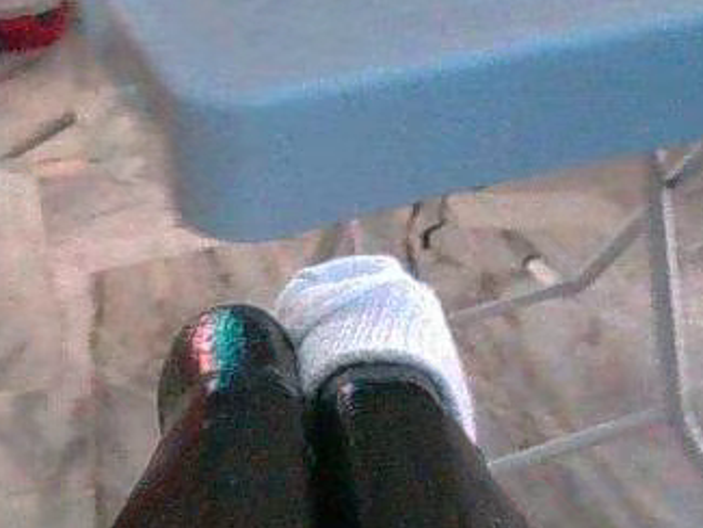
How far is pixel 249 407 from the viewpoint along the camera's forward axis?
74mm

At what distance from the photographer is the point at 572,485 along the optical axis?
1047 millimetres

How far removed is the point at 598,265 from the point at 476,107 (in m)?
0.858

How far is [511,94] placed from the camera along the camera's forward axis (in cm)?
26.8

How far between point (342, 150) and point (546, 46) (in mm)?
68

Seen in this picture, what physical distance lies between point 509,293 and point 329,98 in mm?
1118

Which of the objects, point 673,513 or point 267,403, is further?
point 673,513

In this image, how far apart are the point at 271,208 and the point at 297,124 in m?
0.025

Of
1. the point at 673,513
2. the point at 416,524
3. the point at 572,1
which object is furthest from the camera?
the point at 673,513

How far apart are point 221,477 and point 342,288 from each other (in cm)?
3.6

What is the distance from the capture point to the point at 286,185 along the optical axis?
0.819 feet

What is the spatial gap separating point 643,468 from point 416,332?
1.061m

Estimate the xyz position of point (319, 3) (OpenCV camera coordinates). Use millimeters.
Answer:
(-11, -85, 293)

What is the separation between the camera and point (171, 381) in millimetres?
86

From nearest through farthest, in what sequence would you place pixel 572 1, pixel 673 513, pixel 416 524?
pixel 416 524 → pixel 572 1 → pixel 673 513

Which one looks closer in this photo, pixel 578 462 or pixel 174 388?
pixel 174 388

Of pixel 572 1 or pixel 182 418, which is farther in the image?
pixel 572 1

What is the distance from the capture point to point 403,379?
8.1 centimetres

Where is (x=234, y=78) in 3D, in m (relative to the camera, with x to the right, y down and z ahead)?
(-0.033, -0.052, 0.248)

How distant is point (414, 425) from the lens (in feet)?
0.243

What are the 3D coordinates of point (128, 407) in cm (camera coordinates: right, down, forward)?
(-29.6, 19.2, 114.2)

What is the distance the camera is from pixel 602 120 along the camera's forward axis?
0.288 m

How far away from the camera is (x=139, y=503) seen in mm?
67
